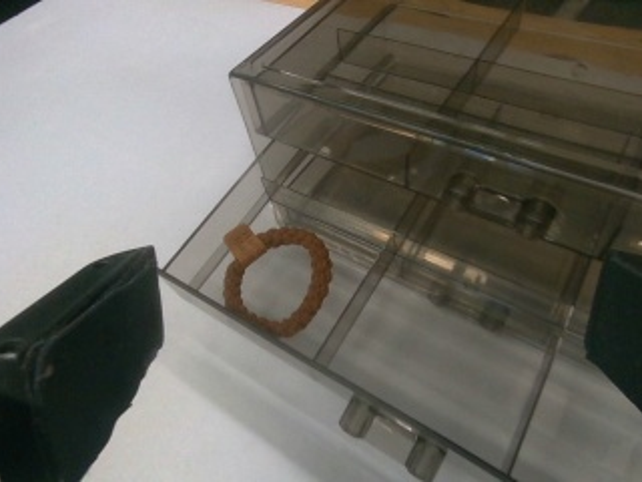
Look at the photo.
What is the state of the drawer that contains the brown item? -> Pulled open
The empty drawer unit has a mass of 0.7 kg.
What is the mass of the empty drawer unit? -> The empty drawer unit has a mass of 0.7 kg.
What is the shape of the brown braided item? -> A ring-like loop
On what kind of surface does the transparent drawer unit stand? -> The drawer unit stands on a smooth white surface.
Pick the nearer of point <402, 137> and the spot @ <376, 332>. -> Point <402, 137>
Which is at less depth: point <127, 139> or point <404, 171>? -> Point <404, 171>
